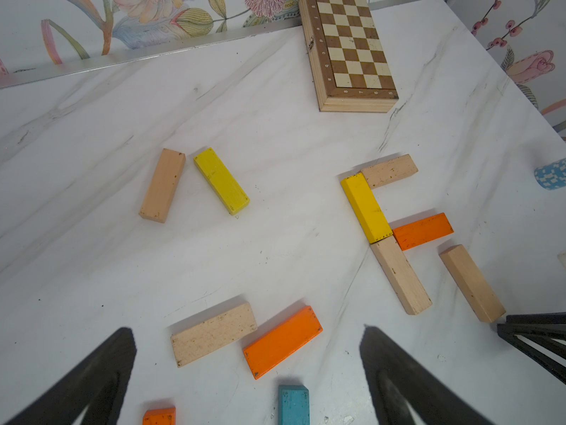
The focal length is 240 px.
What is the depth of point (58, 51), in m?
0.360
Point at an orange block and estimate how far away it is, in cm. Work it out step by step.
Location: (272, 349)
Endpoints: (248, 365), (316, 318)
Apparent size = sqrt((316 - 248)^2 + (365 - 318)^2) = 83 px
True size: about 8.8 cm
Distance = focal length * true size / apparent size = 240 * 8.8 / 83 = 25.4 cm
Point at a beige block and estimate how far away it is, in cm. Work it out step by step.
Location: (222, 329)
Endpoints: (174, 352), (253, 316)
Apparent size = sqrt((253 - 174)^2 + (352 - 316)^2) = 87 px
True size: about 8.8 cm
Distance = focal length * true size / apparent size = 240 * 8.8 / 87 = 24.3 cm
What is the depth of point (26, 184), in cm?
29.1
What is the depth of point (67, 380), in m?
0.068
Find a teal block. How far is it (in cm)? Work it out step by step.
Location: (293, 394)
Endpoints: (278, 404), (309, 404)
Apparent size = 309 - 278 = 31 px
True size: about 3.1 cm
Distance = focal length * true size / apparent size = 240 * 3.1 / 31 = 24.0 cm
